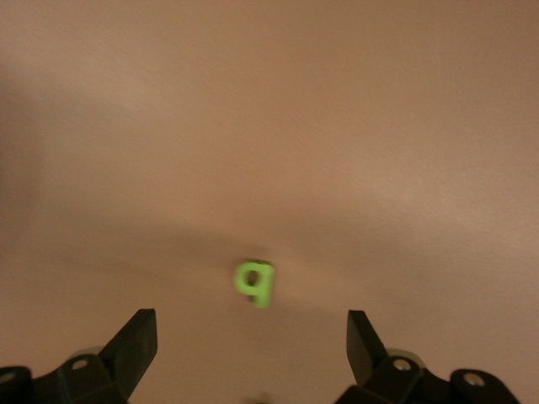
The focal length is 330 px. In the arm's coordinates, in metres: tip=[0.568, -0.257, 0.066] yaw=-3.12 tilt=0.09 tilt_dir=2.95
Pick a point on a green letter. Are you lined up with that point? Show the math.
Green letter: pixel (258, 289)
Where the gripper would land: (249, 285)
Gap right in the picture ≈ 0.006 m
Gap up in the picture ≈ -0.003 m
Picture right, in the arm's axes = (cos(yaw), sin(yaw)) = (cos(-3.12), sin(-3.12)) = (-1.000, -0.022)
Picture up, in the arm's axes = (-sin(yaw), cos(yaw)) = (0.022, -1.000)
Move = gap right · picture right + gap up · picture up = 0.006 · (-1.000, -0.022) + (-0.003) · (0.022, -1.000) = (-0.006, 0.003) m
Target = tip + move = (0.568, -0.257) + (-0.006, 0.003) = (0.562, -0.254) m
Distance to move = √((-0.006)² + 0.003²) = 0.007 m
Lined up (within 0.02 m)? 0.007 < 0.02, so yes
